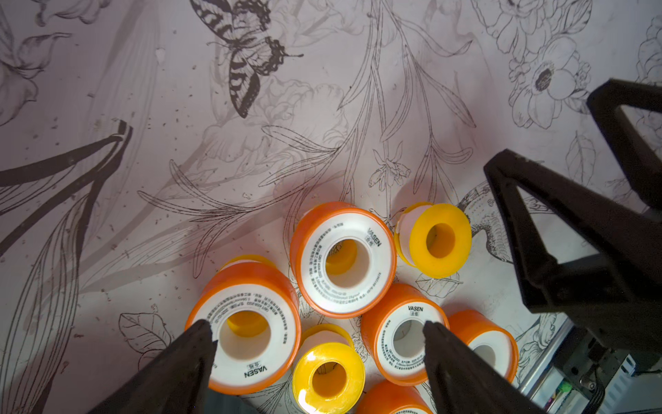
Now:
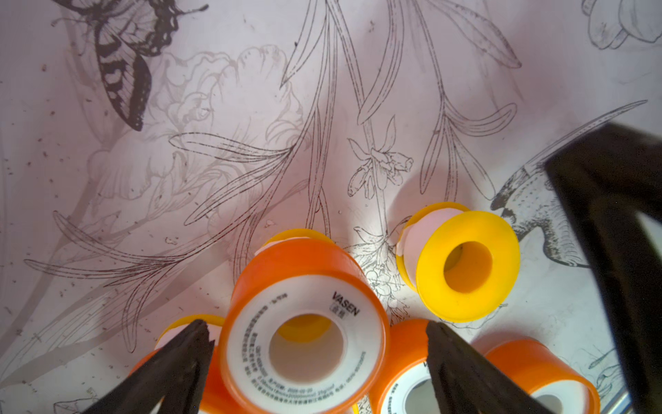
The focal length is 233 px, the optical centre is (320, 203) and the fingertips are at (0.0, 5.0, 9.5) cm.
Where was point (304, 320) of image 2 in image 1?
[342, 253]
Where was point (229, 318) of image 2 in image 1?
[305, 233]
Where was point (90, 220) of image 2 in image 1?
[194, 171]
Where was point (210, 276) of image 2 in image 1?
[267, 227]
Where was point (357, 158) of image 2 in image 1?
[377, 163]
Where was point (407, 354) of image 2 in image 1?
[398, 298]
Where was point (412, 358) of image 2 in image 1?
[402, 300]
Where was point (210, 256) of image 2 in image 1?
[270, 212]
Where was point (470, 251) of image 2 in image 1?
[442, 233]
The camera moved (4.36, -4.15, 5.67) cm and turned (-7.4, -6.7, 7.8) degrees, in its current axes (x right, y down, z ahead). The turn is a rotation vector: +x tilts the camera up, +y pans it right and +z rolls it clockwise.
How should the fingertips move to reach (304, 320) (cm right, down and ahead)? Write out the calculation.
Match in image 1: (342, 253)
Lens distortion: small
Without the rotation = (342, 253) rotated by (7.4, 6.7, -7.8) degrees = (374, 218)
Parallax in y = 218 - 320 = -102 px
Pixels from centre = 218 - 203 = 15 px
Depth = (focal length · move down - pixels from centre · move ahead) / parallax = (233 · (-4.15) - 15 · 5.67) / (-102) = (-966.95 - 85.05) / (-102) = -1052 / (-102) = 10.3 cm
Right of the camera ≈ -0.7 cm
Down from the camera ≈ 4.9 cm
From the fingertips = (right, down, depth) - fingertips = (-0.7, 4.9, 10.3) - (0.0, 5.0, 9.5) = (-0.7, -0.1, 0.8) cm
Between the fingers? maybe
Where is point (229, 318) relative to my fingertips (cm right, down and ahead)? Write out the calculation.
Match in image 1: (305, 233)
Lens distortion: small
Without the rotation = (305, 233) rotated by (7.4, 6.7, -7.8) degrees = (334, 203)
Parallax in y = 203 - 318 = -115 px
Pixels from centre = 203 - 203 = 0 px
Depth = (focal length · move down - pixels from centre · move ahead) / parallax = (233 · (-4.15) - 0 · 5.67) / (-115) = (-966.95 - 0) / (-115) = -966.95 / (-115) = 8.4 cm
Right of the camera ≈ -3.3 cm
Down from the camera ≈ 3.9 cm
From the fingertips = (right, down, depth) - fingertips = (-3.3, 3.9, 8.4) - (0.0, 5.0, 9.5) = (-3.3, -1.1, -1.1) cm
Between the fingers? maybe
